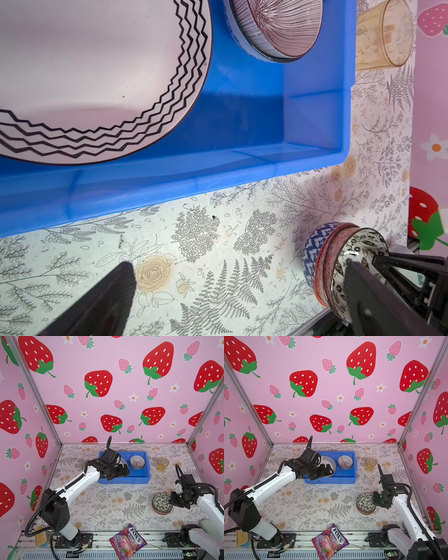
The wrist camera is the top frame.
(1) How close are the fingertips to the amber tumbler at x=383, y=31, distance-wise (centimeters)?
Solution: 32 cm
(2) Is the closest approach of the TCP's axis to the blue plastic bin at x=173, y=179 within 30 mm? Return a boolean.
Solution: False
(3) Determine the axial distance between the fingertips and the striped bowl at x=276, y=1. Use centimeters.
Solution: 23 cm
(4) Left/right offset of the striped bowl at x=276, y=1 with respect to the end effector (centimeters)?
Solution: Right by 4 cm
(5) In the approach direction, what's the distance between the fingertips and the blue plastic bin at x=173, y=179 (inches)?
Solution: 3 in
